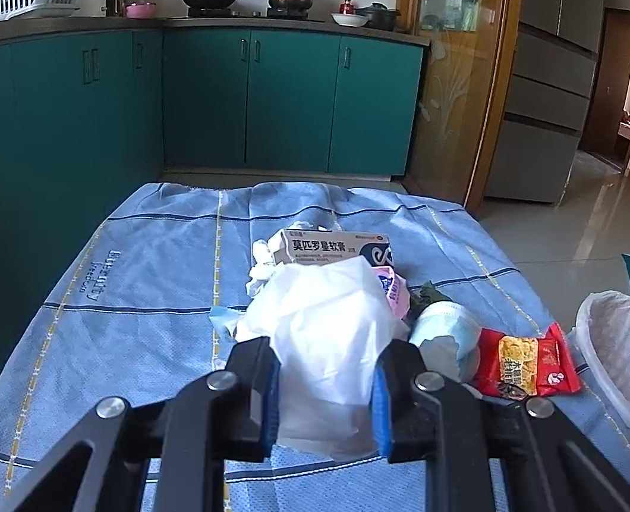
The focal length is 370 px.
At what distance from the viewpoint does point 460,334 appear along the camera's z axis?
0.256 m

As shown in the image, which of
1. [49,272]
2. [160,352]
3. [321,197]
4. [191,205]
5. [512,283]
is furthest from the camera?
[49,272]

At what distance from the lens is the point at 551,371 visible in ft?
0.815

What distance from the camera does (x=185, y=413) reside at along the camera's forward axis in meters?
0.069

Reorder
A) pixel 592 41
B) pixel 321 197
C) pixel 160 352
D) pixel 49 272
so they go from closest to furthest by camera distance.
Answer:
pixel 160 352, pixel 321 197, pixel 49 272, pixel 592 41

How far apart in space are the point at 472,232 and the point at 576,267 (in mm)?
1333

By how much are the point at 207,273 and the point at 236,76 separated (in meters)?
1.448

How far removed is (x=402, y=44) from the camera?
1.501 metres

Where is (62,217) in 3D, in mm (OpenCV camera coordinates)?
(-661, -85, 787)

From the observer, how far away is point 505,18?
0.932 meters

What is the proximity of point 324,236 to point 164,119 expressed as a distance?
5.254ft

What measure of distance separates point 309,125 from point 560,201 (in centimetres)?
167.4

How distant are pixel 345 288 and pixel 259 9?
7.020ft

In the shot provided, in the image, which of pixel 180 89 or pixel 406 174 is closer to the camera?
pixel 180 89

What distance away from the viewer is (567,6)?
4.019ft

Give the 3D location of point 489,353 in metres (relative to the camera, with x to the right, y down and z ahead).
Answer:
(0.146, 0.085, 0.277)

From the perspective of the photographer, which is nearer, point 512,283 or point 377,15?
point 512,283

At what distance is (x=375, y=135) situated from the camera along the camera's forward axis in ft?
5.762

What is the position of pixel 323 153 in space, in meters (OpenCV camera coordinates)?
(0.042, -0.515, 1.783)

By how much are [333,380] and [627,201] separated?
11.482ft

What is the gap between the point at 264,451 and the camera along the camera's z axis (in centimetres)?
7.0

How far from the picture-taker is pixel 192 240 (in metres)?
0.412

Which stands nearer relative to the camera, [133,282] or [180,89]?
[133,282]
